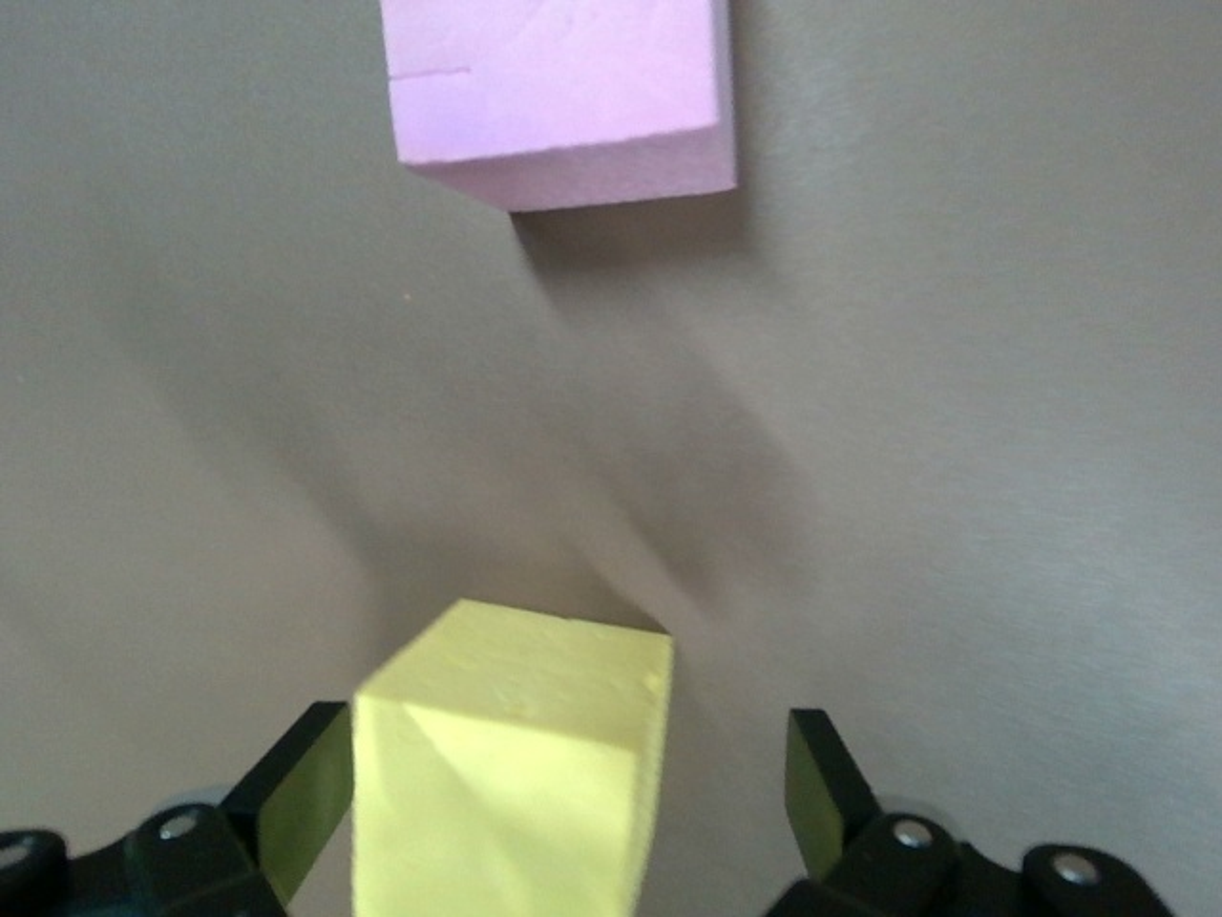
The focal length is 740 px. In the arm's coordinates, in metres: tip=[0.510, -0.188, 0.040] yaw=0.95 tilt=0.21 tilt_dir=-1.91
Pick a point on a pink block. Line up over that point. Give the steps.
Pink block: pixel (527, 104)
Where the gripper would land: (570, 746)
Offset right in the picture: about 0.001 m
Offset up in the picture: about 0.130 m
Picture right, in the arm's axes = (cos(yaw), sin(yaw)) = (cos(0.95), sin(0.95)) = (0.582, 0.813)
Picture up, in the arm's axes = (-sin(yaw), cos(yaw)) = (-0.813, 0.582)
Move = offset right * picture right + offset up * picture up = 0.001 * (0.582, 0.813) + 0.130 * (-0.813, 0.582) = (-0.105, 0.076) m
Target = tip + move = (0.510, -0.188) + (-0.105, 0.076) = (0.405, -0.112) m
Length of the move = sqrt((-0.105)^2 + 0.076^2) = 0.130 m
Lined up to begin with (within 0.02 m)? 0.130 >= 0.02, so no
